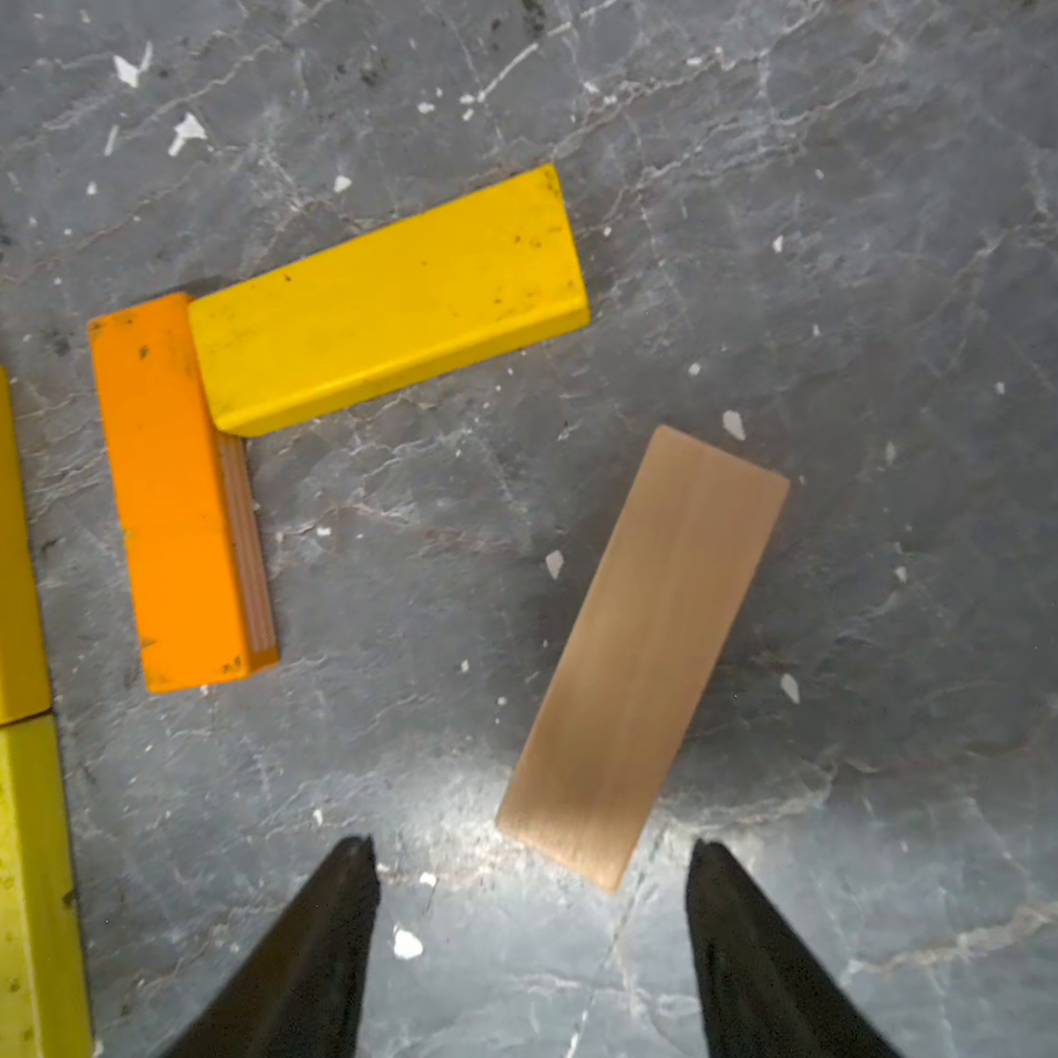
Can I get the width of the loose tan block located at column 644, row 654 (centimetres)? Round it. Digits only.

3

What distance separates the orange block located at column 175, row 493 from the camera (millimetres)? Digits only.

140

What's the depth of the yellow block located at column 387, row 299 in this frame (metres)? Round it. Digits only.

0.13

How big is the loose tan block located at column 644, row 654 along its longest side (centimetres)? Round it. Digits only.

9

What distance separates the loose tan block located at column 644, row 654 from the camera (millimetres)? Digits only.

122

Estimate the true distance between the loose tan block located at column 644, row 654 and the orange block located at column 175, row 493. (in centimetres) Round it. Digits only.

11

